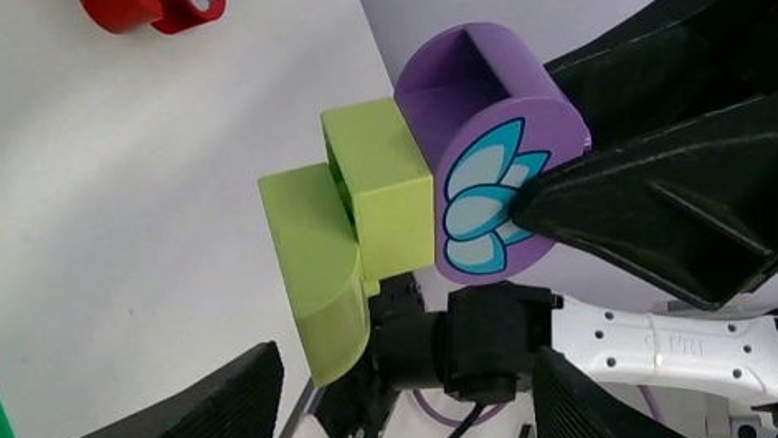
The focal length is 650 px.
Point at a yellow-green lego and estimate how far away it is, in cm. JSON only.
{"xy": [382, 172], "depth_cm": 14.2}
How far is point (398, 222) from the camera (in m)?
0.148
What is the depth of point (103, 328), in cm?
30.6
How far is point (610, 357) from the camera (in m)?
0.470
